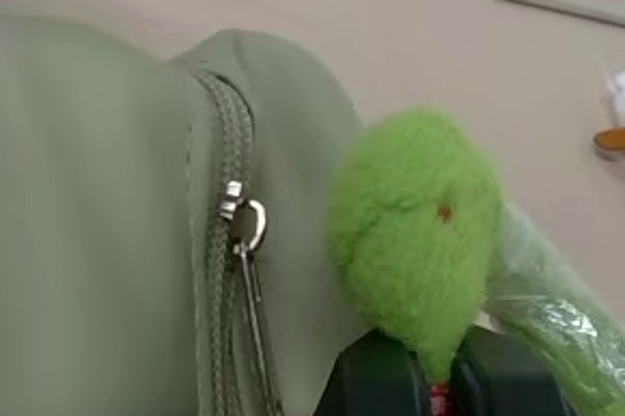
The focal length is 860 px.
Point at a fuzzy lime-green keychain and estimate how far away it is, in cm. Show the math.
Pixel: (419, 233)
Opposite edges: (330, 219), (495, 262)
Apparent span = √((495 − 330)² + (262 − 219)²) = 171 px
Real span ≈ 1.9 cm
Depth = focal length × real span ÷ apparent span = 860 × 1.9 ÷ 171 = 9.6 cm
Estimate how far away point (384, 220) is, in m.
0.090
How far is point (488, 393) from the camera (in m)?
0.078
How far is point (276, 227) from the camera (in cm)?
11.4
